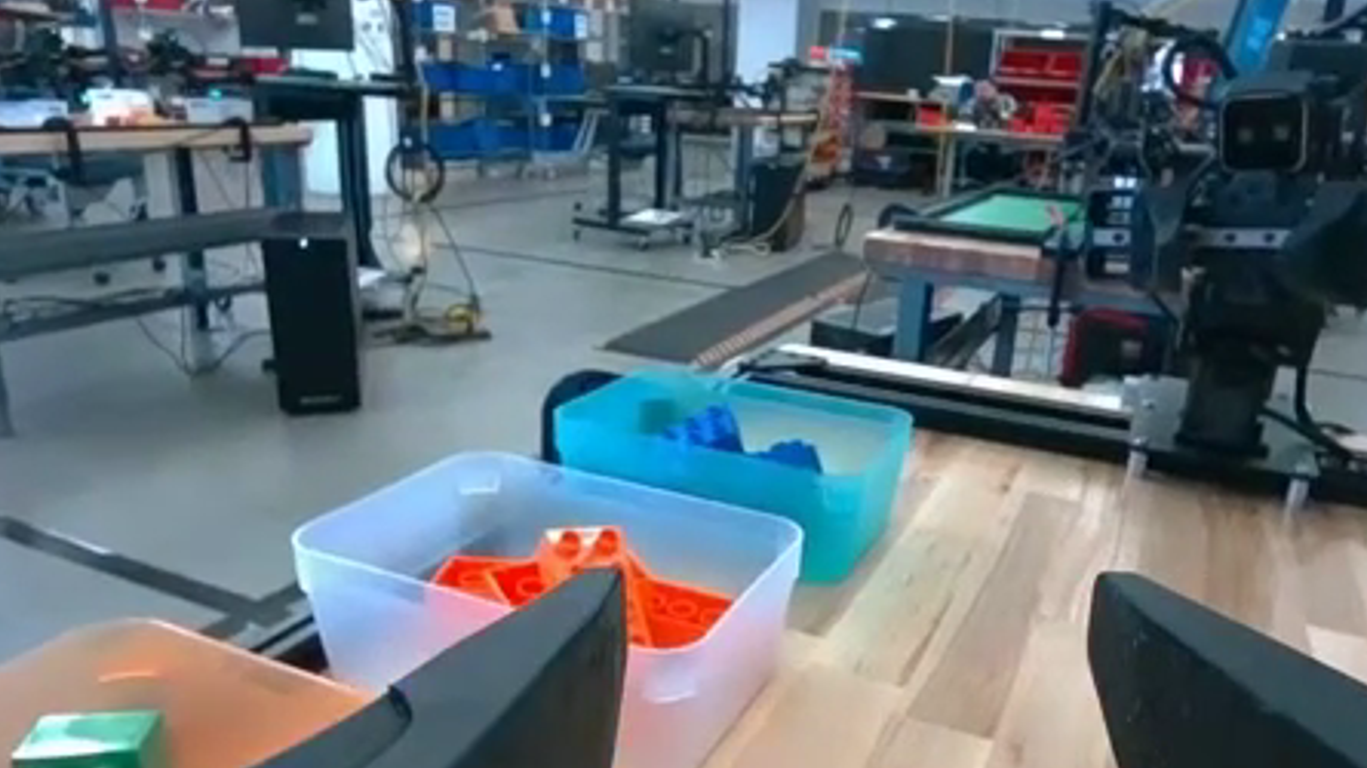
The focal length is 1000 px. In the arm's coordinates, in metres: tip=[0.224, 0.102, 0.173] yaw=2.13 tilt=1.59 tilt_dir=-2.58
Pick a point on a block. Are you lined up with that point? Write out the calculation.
Block: at (93, 760)
Spot straight below the gripper: below the image
Gap right in the image ≈ -0.191 m
Gap up in the image ≈ 0.126 m
Image right, in the arm's axes = (cos(yaw), sin(yaw)) = (cos(2.13), sin(2.13)) = (-0.531, 0.848)
Image up, in the arm's axes = (-sin(yaw), cos(yaw)) = (-0.848, -0.531)
Move = gap right × image right + gap up × image up = -0.191 × (-0.531, 0.848) + 0.126 × (-0.848, -0.531) = (-0.005, -0.229) m
Goal = tip + move = (0.224, 0.102) + (-0.005, -0.229) = (0.219, -0.127) m
Distance to move = √((-0.005)² + (-0.229)²) = 0.229 m
Lined up (within 0.02 m)? 0.229 ≥ 0.02, so no
